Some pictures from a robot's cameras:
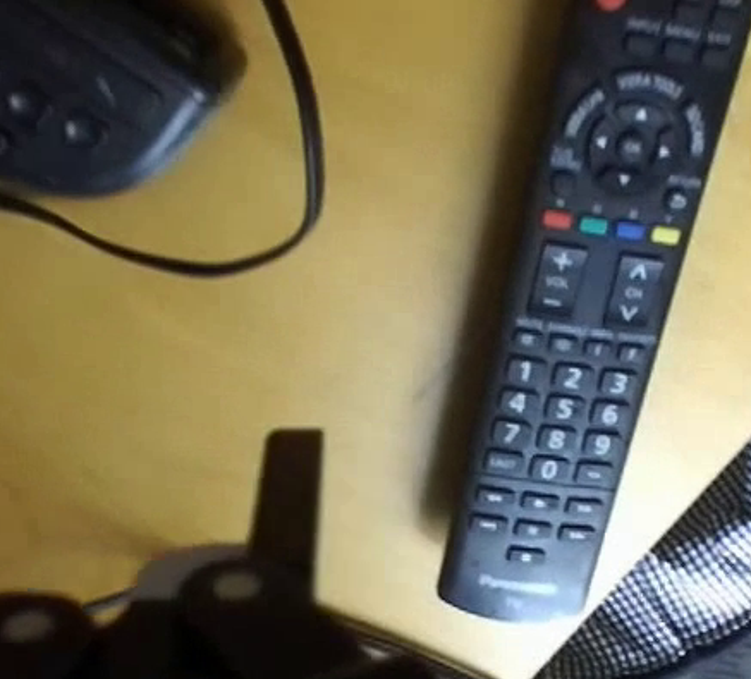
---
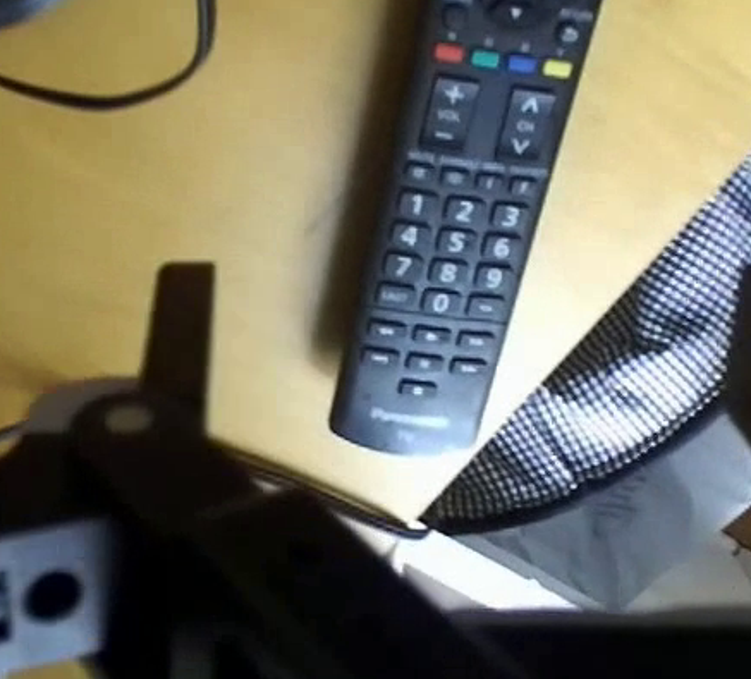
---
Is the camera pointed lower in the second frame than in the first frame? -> Yes.
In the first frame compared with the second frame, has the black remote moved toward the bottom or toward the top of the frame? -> Toward the bottom.
